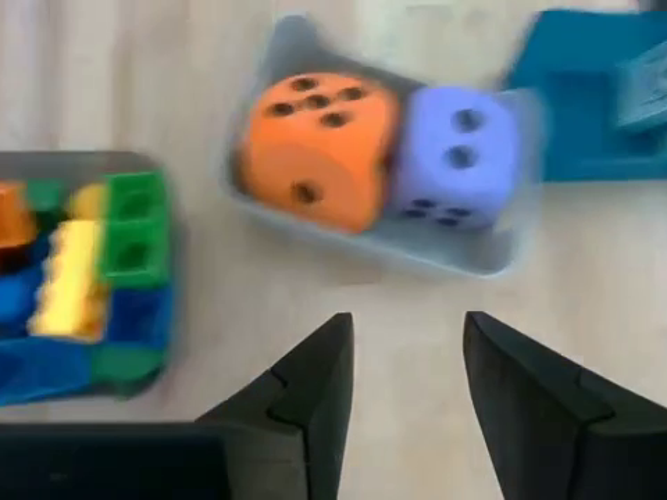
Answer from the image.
What's the range from the camera to the spot at pixel (496, 124)?
A: 0.567 m B: 0.152 m C: 0.293 m D: 1.096 m
C
Depth of the spot at pixel (453, 352) from the viewer?
A: 0.343 m B: 0.039 m C: 0.081 m D: 0.167 m
A
Compare the depth of the spot at pixel (549, 172) and the spot at pixel (449, 206); which is closer to the camera?
A: the spot at pixel (549, 172) B: the spot at pixel (449, 206)
B
In this picture, how far from the camera is the spot at pixel (120, 39)?
A: 0.787 m B: 0.368 m
B
How much distance separates the camera from the spot at pixel (4, 22)?
A: 0.664 m B: 0.361 m
B
Camera distance of the spot at pixel (438, 390)?
A: 0.200 m B: 0.335 m
B
